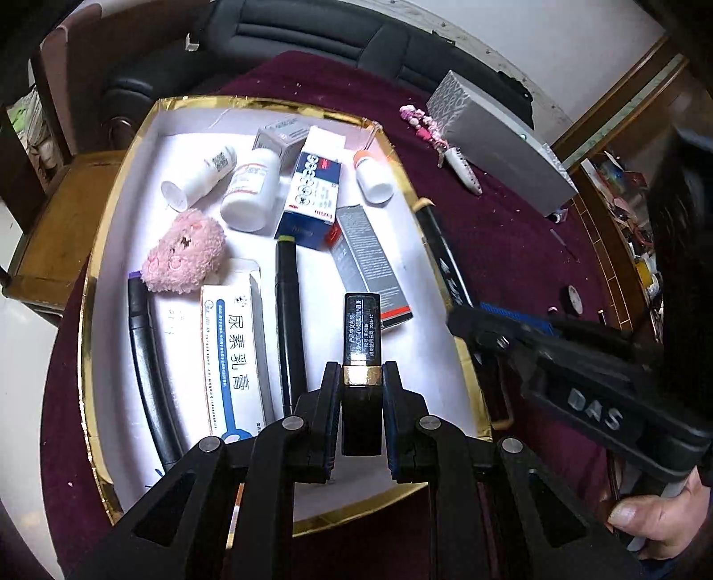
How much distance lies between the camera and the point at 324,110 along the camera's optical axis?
0.224 metres

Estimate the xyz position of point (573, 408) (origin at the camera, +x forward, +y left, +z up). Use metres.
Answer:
(0.063, -0.069, -0.035)

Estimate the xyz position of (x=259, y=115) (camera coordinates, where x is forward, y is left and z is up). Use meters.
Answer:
(0.204, 0.094, 0.176)

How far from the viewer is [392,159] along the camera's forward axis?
236 mm

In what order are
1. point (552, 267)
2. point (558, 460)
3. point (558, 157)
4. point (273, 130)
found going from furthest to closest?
1. point (558, 157)
2. point (552, 267)
3. point (558, 460)
4. point (273, 130)

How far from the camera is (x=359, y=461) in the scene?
0.153 m

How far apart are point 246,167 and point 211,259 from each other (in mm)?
74

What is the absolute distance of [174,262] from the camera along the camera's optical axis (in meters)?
0.125

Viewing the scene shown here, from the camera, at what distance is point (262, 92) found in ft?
0.851

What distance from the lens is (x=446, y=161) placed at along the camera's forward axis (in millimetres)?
355

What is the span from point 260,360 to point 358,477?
0.096 m

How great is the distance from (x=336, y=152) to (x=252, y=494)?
0.232 meters

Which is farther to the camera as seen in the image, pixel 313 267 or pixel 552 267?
pixel 552 267

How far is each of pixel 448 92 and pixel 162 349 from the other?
516 mm

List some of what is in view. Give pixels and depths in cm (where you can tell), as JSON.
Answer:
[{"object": "black chair", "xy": [312, 31]}, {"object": "pink plush", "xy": [185, 252], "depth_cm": 12.7}, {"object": "ointment box", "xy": [233, 352], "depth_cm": 13.2}, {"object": "black lipstick tube", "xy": [362, 329], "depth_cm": 11.9}, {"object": "blue-and-white box", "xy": [312, 196], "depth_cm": 17.5}, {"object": "grey box", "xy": [370, 263], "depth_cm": 18.1}]

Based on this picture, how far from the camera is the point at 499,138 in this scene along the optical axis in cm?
32.6

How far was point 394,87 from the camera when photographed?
0.423 meters

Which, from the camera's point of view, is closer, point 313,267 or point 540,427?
point 313,267
